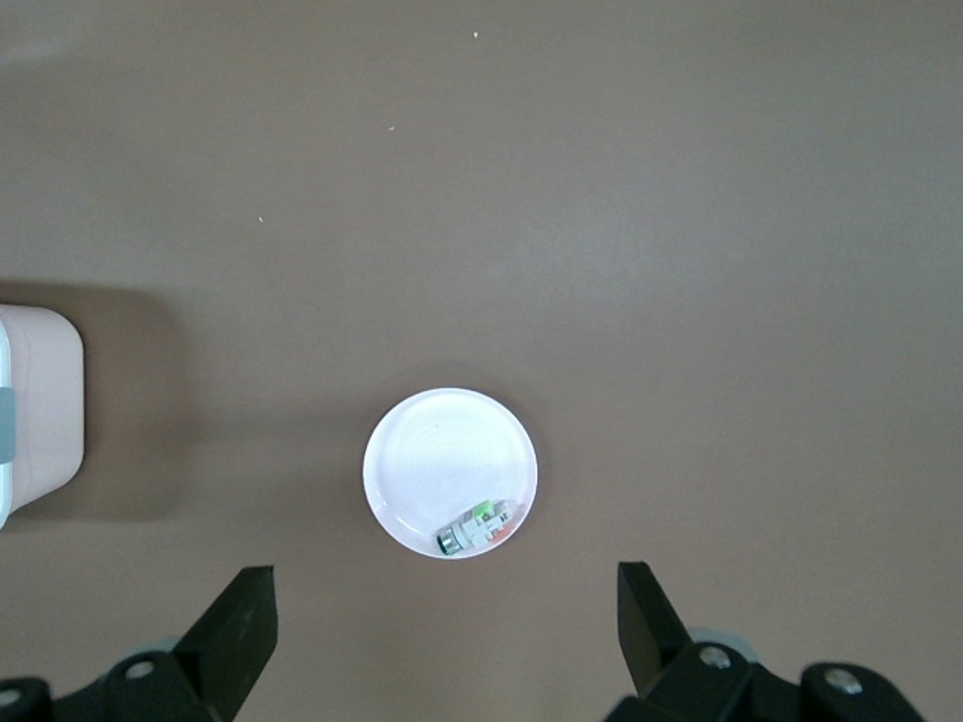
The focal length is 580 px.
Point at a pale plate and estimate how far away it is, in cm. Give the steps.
Position in the image: (449, 450)
Opposite edges: (363, 473), (536, 473)
Size in pixels = 536 - 363 = 173 px
Actual size ≈ 18.4 cm
Distance from the camera = focal length × actual size / size in pixels = 580 × 18.4 / 173 = 61.7 cm
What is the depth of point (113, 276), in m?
0.621
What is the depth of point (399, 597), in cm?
64.4
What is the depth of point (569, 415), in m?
0.626
